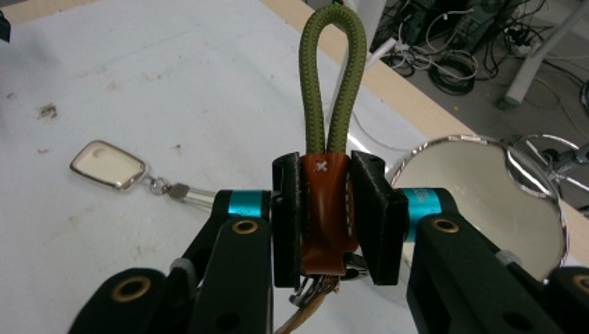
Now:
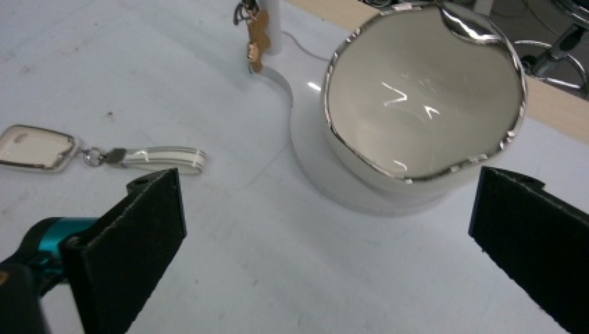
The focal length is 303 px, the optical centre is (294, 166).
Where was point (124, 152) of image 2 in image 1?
[187, 189]
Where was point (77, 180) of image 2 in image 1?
[139, 204]
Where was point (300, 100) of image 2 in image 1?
hidden
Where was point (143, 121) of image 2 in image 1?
[207, 161]
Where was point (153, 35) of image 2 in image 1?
[229, 79]
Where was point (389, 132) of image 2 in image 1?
hidden
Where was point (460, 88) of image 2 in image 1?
[504, 216]
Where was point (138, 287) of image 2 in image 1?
on the gripper
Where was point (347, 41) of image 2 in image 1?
[414, 152]
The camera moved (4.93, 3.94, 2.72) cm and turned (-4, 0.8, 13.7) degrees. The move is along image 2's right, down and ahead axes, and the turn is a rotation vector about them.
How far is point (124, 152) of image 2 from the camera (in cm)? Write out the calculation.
Match in image 1: (187, 189)
Lens distortion: small
Corrected for the turn = (187, 189) rotated by (4, -0.8, -13.7) degrees = (189, 193)
Shift in x = 189 - 124 = 65 px
Pixels from centre = 189 - 294 = -105 px
Depth = (focal length * move right - pixels from centre * move ahead) / shift = (303 * 4.93 - (-105) * 2.72) / 65 = (1493.79 - (-285.6)) / 65 = 1779.39 / 65 = 27.4 cm
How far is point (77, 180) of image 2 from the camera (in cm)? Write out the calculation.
Match in image 1: (139, 204)
Lens distortion: small
Corrected for the turn = (139, 204) rotated by (4, -0.8, -13.7) degrees = (146, 219)
Shift in x = 146 - 77 = 69 px
Pixels from centre = 146 - 294 = -148 px
Depth = (focal length * move right - pixels from centre * move ahead) / shift = (303 * 4.93 - (-148) * 2.72) / 69 = (1493.79 - (-402.56)) / 69 = 1896.35 / 69 = 27.5 cm
